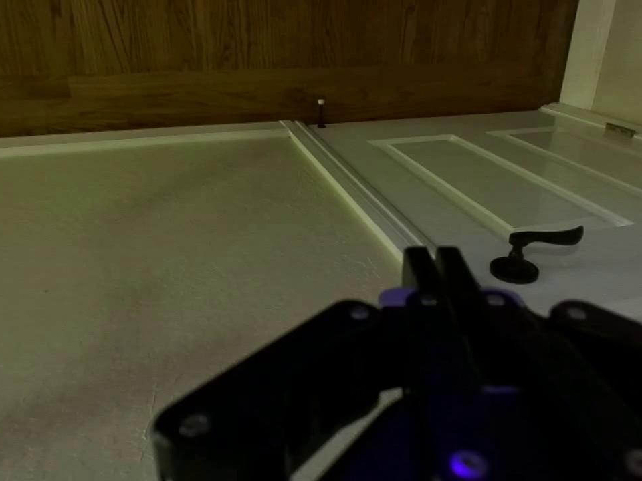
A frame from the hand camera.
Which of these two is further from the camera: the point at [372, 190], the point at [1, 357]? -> The point at [372, 190]
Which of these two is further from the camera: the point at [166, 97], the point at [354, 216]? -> The point at [166, 97]
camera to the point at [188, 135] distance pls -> 1.29 meters
